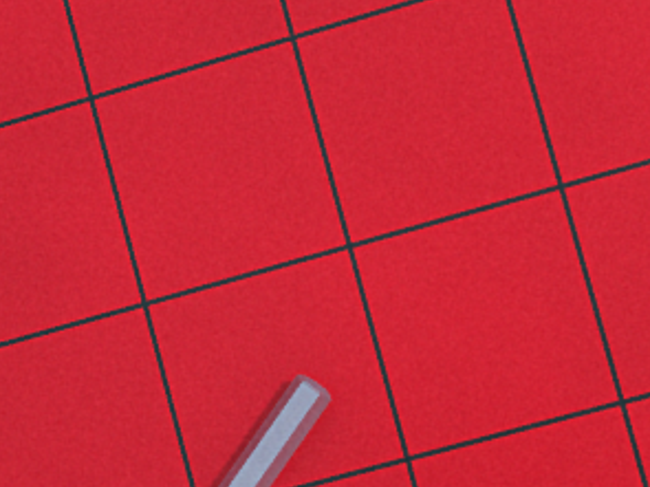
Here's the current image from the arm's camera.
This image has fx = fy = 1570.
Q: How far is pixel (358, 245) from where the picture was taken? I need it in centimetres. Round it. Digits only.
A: 19
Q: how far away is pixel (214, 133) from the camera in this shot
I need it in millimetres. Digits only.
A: 194
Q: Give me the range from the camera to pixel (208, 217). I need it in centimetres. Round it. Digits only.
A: 19
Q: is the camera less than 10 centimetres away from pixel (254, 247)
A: no
